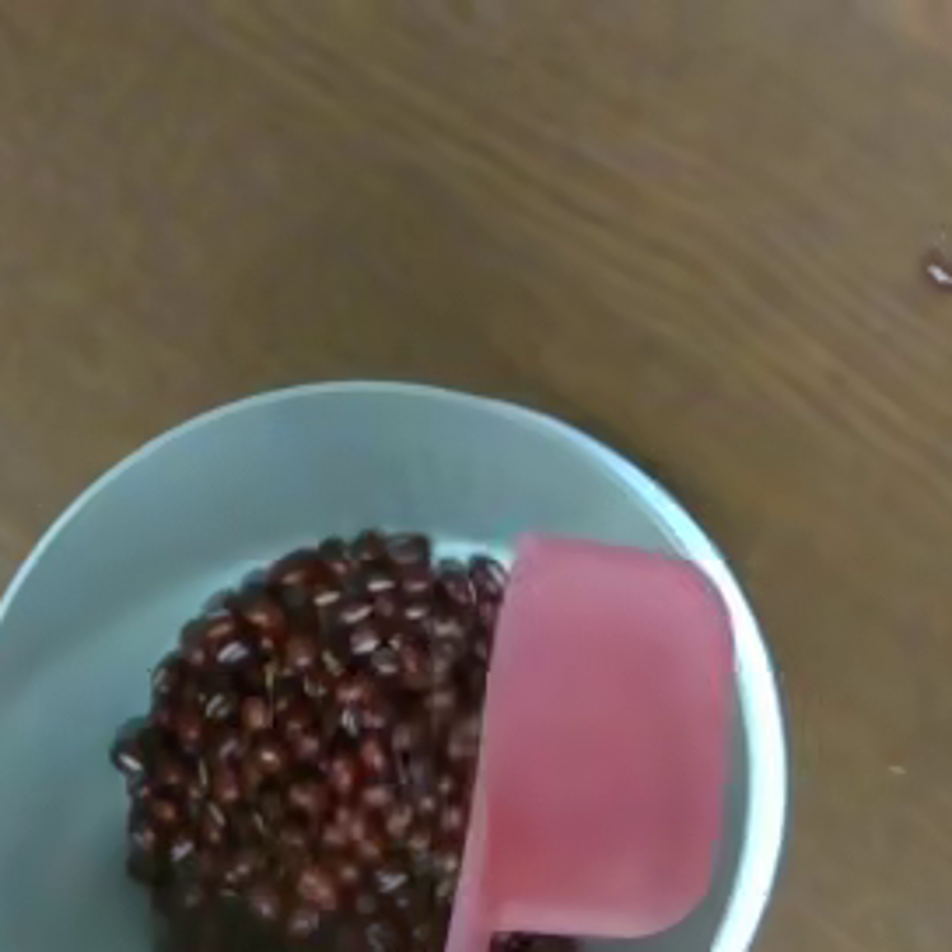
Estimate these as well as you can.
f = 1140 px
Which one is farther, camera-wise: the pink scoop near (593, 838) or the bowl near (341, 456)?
the bowl
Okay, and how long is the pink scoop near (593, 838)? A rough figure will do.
around 0.04 m
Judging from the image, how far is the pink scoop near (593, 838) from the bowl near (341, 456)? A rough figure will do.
around 0.10 m
